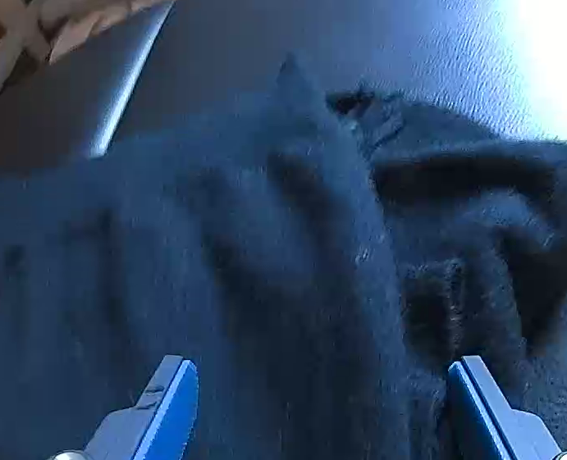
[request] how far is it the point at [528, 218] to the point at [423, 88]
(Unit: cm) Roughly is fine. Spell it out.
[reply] Eleven centimetres.
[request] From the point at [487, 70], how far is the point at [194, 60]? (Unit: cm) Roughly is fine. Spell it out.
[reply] Twenty-two centimetres.
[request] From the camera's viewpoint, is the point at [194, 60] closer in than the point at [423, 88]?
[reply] No.
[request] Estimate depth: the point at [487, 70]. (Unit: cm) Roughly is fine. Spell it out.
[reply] Twenty-two centimetres.
